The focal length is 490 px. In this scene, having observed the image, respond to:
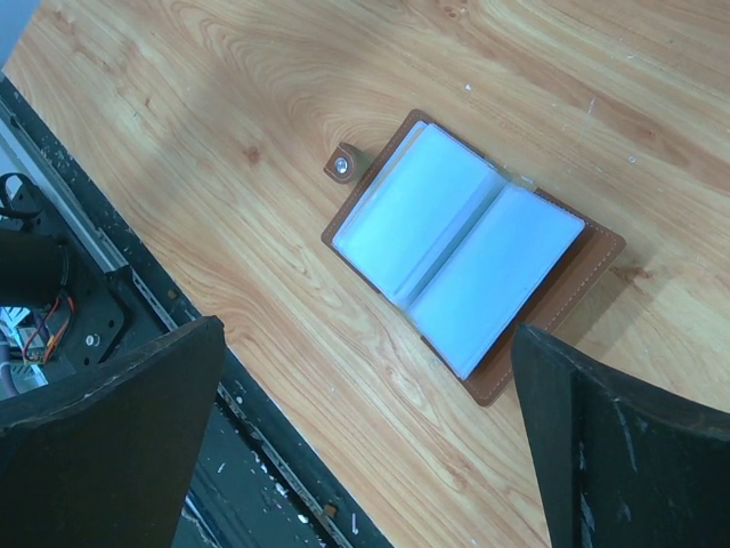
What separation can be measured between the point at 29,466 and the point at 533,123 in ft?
0.893

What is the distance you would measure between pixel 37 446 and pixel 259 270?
27.8 centimetres

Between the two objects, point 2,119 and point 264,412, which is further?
point 2,119

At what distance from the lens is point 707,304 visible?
0.227m

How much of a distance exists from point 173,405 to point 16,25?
2.045 ft

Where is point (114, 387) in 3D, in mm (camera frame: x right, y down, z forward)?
(-47, 21, 94)

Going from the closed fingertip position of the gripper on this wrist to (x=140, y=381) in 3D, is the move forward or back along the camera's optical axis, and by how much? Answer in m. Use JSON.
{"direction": "back", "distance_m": 0.047}

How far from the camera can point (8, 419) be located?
74mm

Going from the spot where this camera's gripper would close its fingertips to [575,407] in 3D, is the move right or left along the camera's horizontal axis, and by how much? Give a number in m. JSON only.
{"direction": "right", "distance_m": 0.042}

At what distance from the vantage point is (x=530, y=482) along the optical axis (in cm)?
25.4

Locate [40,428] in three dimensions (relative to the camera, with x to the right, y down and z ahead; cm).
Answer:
(-4.7, 2.3, 7.3)

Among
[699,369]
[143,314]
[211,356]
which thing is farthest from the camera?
[143,314]

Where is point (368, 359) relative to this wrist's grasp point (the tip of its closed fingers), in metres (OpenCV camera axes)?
(0.002, 0.035, 0.154)

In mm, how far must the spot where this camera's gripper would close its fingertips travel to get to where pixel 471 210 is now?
146

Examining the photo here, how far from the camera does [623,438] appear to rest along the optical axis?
3.07 inches

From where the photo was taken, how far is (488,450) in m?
0.266

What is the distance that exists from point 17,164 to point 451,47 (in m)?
0.445

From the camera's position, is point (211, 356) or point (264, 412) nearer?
point (211, 356)

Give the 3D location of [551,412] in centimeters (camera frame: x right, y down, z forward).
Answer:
(4.3, 3.2, 11.2)

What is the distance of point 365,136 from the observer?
1.057 feet

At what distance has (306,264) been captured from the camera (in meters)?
0.331

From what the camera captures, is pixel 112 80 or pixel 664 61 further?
pixel 112 80

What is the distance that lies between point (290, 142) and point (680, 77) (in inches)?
9.44

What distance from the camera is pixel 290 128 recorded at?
35.0 cm

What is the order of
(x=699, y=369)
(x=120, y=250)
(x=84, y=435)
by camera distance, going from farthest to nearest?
(x=120, y=250) → (x=699, y=369) → (x=84, y=435)

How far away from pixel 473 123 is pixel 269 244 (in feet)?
0.523

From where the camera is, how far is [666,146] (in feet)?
0.793
